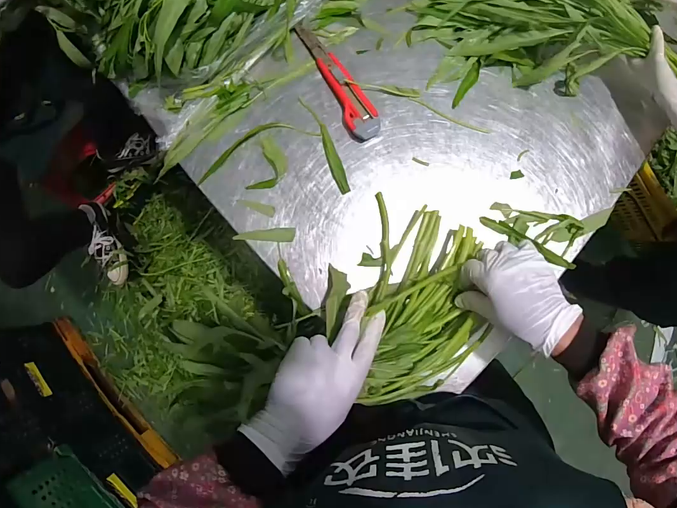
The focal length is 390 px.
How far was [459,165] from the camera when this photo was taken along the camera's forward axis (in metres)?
0.47

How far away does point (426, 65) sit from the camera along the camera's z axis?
0.48m

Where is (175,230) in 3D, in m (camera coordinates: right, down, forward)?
(-0.488, -0.069, 1.085)

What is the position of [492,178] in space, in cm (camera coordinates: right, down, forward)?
(19.3, -9.8, 46.3)

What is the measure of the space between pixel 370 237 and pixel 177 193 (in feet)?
2.69

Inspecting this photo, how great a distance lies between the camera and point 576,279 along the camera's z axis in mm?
1105

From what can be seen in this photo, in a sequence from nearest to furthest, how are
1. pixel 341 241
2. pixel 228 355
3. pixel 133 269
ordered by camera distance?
pixel 228 355, pixel 341 241, pixel 133 269

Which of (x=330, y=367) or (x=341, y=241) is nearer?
(x=330, y=367)

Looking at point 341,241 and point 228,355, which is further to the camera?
point 341,241

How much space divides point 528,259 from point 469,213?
126 millimetres

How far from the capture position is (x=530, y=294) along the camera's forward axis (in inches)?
12.73

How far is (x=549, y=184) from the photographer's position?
1.501 feet

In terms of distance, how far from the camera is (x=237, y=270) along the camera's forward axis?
103.7 cm

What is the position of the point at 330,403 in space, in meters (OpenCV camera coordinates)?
(-0.012, 0.133, 0.335)

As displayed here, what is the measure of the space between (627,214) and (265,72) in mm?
968

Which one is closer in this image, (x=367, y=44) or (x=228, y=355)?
(x=228, y=355)

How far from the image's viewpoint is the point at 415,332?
1.305ft

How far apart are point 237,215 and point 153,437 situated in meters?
1.00

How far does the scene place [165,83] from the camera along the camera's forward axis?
1.535 ft

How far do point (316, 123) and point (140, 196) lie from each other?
33.67 inches

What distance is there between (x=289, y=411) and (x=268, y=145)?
0.31 m

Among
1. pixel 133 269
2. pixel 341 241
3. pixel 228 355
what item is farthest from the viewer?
pixel 133 269

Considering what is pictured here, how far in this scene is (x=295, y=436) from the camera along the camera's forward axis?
0.32m
